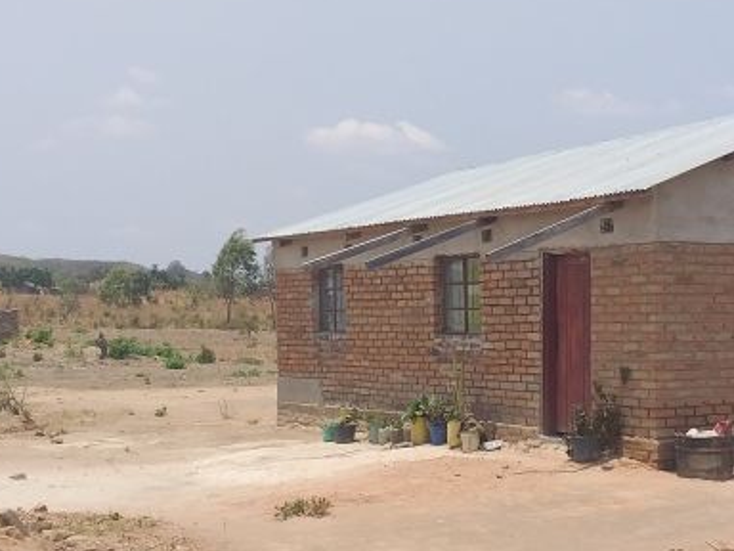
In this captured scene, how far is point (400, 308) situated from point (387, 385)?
105 cm

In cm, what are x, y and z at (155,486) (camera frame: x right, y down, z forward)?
(-202, 205, 1166)

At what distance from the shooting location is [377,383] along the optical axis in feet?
50.2

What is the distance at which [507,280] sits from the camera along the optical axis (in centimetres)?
1291

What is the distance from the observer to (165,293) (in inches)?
2435

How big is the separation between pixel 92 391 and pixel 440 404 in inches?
475

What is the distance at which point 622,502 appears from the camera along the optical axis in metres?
9.49

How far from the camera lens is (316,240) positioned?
17.0 meters

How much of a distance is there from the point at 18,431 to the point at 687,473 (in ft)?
33.3

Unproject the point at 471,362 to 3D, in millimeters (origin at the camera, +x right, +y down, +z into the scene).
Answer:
(1203, 1006, 13529)

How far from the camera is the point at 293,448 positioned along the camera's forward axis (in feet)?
46.8

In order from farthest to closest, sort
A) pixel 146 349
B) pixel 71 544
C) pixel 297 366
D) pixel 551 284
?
1. pixel 146 349
2. pixel 297 366
3. pixel 551 284
4. pixel 71 544

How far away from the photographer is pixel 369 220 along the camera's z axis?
15.9 metres

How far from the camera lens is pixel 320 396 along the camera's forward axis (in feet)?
54.0

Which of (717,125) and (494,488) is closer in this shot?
(494,488)

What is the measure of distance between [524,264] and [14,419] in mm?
9278

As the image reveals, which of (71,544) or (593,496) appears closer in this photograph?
(71,544)

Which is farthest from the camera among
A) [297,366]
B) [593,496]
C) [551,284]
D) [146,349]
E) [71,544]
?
[146,349]

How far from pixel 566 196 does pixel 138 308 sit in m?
39.7

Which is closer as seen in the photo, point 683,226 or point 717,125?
point 683,226

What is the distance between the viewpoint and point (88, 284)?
2846 inches

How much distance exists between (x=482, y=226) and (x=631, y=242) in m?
2.56

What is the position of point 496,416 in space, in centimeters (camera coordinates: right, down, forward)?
(145, 158, 1310)
